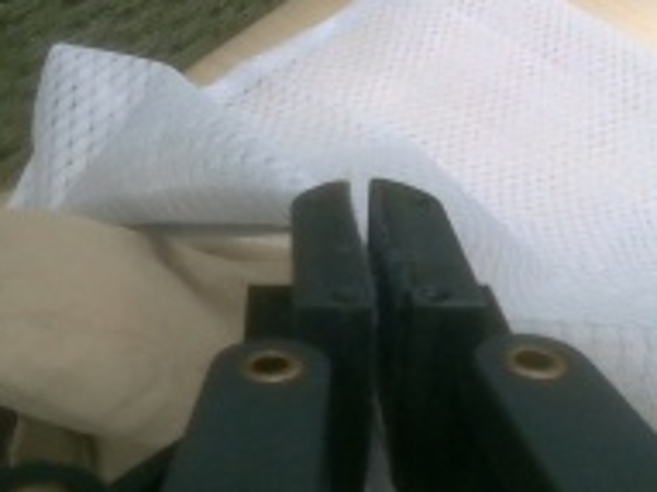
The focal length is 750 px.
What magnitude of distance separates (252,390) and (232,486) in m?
0.012

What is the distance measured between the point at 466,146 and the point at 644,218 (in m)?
0.087

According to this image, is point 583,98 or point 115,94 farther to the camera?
point 583,98

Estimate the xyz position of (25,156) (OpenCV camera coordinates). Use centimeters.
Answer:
(-13.1, -3.9, 31.6)

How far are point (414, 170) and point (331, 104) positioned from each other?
0.055 meters

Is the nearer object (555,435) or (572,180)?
(555,435)

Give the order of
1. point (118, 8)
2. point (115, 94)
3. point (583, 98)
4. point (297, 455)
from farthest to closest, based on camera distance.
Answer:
point (583, 98)
point (118, 8)
point (115, 94)
point (297, 455)

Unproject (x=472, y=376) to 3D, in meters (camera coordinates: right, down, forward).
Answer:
(0.013, 0.012, 0.072)

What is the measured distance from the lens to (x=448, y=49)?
401 millimetres

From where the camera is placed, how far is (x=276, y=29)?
0.400m

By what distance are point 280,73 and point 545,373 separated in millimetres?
326

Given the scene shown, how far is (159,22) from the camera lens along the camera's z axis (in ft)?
1.112

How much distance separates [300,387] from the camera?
0.068 meters

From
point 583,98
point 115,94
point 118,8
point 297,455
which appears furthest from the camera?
point 583,98

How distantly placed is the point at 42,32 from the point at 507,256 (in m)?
0.212

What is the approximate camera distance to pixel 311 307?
0.077 m

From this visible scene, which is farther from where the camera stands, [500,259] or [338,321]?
[500,259]

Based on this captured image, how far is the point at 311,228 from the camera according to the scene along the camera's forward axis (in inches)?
3.70

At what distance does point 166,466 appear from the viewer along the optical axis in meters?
0.067

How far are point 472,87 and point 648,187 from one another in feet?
0.320

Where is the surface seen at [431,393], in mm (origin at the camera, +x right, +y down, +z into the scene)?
(11, 15, 79)

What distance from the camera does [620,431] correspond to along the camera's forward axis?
6.3cm

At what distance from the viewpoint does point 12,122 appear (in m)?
0.300
